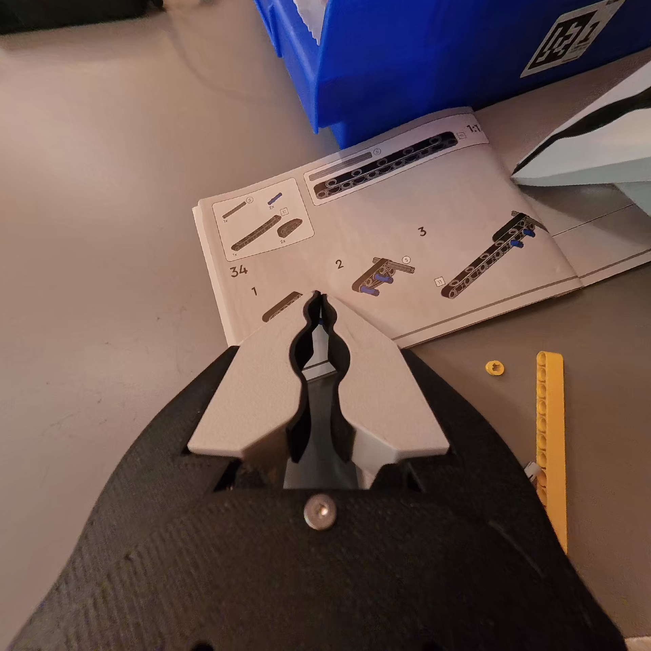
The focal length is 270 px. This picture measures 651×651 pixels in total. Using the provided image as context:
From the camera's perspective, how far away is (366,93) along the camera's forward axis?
0.137 metres

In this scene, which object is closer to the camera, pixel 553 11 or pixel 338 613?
pixel 338 613

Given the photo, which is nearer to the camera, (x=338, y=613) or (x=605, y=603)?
(x=338, y=613)

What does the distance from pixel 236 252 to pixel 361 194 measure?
3.23 inches

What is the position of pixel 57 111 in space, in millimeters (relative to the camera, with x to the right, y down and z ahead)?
(-189, -151, 193)

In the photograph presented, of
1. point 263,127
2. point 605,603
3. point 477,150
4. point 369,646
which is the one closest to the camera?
point 369,646

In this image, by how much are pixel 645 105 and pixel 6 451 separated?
32.9 centimetres

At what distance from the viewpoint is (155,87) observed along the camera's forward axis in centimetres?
19.4

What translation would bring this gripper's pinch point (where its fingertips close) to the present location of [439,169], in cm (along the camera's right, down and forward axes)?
(6.7, -7.8, 0.9)

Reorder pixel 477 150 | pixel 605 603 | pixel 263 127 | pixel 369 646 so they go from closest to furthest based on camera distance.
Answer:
pixel 369 646 < pixel 605 603 < pixel 477 150 < pixel 263 127

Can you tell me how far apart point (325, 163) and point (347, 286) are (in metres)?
0.082

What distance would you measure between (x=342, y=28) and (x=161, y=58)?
0.585ft

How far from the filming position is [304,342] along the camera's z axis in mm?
103

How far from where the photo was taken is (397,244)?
0.155 m

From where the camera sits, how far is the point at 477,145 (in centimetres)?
16.2

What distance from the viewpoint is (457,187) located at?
158mm

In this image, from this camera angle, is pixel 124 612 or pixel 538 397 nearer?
pixel 124 612

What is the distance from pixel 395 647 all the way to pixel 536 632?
20 mm

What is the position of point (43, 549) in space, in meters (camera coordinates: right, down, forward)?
(-0.138, 0.109, 0.133)

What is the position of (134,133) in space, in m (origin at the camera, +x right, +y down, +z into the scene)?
(-0.130, -0.131, 0.186)

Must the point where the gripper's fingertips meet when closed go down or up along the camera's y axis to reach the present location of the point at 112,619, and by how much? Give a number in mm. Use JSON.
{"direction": "down", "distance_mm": 56}

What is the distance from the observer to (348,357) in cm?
9.5

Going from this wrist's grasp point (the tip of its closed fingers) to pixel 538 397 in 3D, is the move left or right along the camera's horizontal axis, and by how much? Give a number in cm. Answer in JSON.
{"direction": "right", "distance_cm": 10.8}

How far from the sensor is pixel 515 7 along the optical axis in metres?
0.122

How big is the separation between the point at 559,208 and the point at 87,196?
29.1 centimetres

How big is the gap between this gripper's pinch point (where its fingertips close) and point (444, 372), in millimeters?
75

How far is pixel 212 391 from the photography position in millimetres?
79
